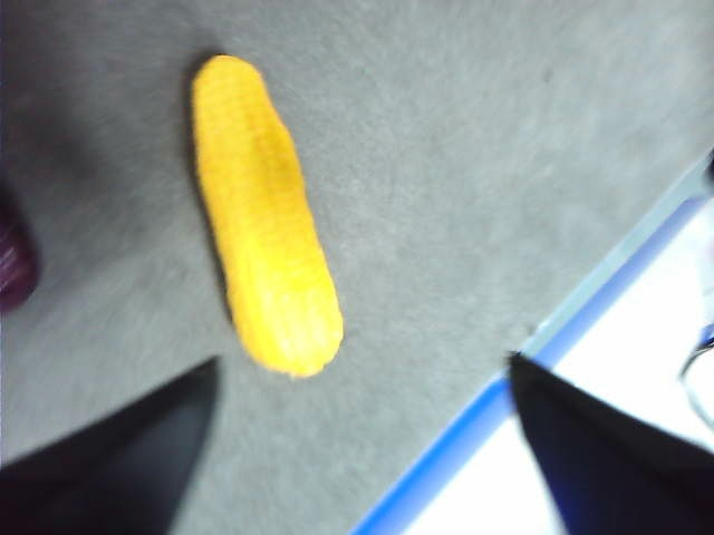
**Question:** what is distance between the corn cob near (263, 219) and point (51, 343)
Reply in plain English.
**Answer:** approx 95 millimetres

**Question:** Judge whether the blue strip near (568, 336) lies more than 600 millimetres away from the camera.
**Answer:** Nope.

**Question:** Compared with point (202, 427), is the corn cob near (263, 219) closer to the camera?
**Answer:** Nope.

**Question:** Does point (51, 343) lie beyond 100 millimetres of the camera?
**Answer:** Yep.

